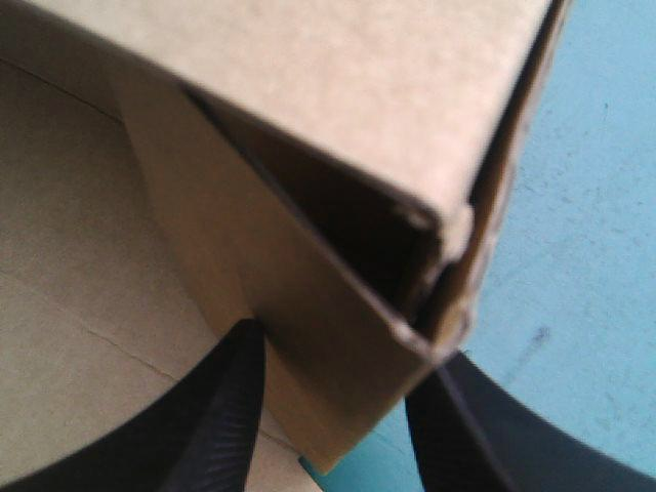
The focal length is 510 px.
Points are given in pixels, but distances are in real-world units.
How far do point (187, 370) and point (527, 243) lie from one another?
0.178m

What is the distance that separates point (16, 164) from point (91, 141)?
0.038 m

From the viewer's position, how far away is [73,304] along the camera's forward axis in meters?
0.236

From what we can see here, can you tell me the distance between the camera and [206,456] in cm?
7.2

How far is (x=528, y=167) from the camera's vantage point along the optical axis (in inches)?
10.96

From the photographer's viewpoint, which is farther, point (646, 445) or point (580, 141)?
point (580, 141)

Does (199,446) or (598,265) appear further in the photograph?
(598,265)

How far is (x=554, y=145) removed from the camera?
28.4 cm

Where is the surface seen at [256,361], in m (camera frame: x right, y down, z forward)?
(-0.015, 0.030, 0.108)

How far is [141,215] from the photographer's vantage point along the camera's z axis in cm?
25.3

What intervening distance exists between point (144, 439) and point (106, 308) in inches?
7.18

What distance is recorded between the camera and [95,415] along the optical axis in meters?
0.220

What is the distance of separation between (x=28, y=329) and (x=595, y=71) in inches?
13.14

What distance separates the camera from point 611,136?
288 mm

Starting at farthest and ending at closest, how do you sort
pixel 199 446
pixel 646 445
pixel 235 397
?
1. pixel 646 445
2. pixel 235 397
3. pixel 199 446

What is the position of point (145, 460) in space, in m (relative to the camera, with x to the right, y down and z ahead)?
(-0.023, 0.031, 0.066)

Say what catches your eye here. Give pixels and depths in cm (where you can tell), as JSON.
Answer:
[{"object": "box", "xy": [337, 93]}, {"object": "table", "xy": [595, 205], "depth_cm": 27.2}]

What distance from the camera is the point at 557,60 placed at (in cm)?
30.6
